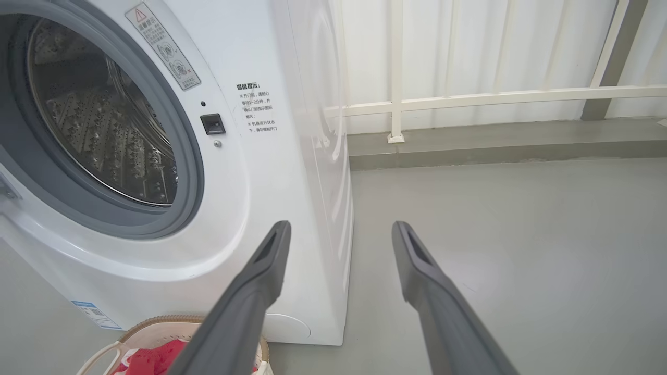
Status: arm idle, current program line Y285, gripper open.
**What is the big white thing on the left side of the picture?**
It is a front-loading washing machine.

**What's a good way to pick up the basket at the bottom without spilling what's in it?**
Grip its handle and keep it level.

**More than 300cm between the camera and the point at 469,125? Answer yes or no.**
No

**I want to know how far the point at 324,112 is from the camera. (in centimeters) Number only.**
42

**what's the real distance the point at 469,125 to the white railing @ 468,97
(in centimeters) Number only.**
21

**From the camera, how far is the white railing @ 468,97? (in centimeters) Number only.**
104

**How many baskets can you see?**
One

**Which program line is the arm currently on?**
Y285

